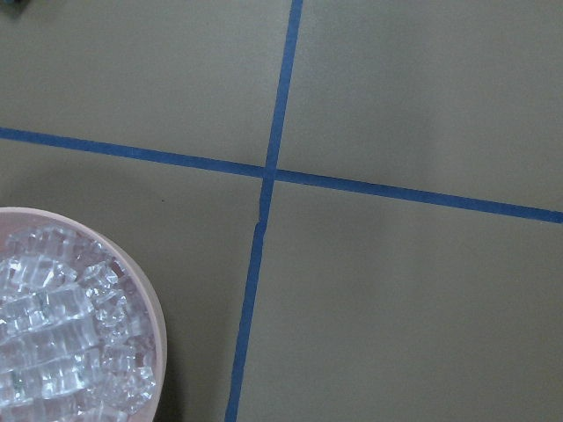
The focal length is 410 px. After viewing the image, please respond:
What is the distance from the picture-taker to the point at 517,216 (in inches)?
14.03

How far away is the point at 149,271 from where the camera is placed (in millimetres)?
358

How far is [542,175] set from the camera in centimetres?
35.8

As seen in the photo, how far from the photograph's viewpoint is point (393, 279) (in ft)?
1.165

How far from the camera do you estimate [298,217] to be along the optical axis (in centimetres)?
35.9

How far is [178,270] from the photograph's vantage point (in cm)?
35.8

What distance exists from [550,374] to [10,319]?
1.436 ft

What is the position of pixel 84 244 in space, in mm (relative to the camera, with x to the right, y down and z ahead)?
(-150, 27, 307)

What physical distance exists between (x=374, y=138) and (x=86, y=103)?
260mm

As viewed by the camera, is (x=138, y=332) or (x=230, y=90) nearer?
(x=138, y=332)

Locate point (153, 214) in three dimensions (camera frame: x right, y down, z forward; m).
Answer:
(-0.114, 0.005, 0.360)

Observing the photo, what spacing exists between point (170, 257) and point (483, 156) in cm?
29.0

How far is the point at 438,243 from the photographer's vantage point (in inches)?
14.01

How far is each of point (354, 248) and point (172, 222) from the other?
0.162 metres

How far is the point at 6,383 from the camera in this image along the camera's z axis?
0.296 m

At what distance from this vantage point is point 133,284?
307 millimetres

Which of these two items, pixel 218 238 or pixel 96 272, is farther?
pixel 218 238

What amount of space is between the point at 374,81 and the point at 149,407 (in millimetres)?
322

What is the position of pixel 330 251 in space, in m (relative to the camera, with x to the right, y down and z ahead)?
(0.042, 0.037, 0.357)

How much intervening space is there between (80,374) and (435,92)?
369mm

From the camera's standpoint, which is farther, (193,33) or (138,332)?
(193,33)
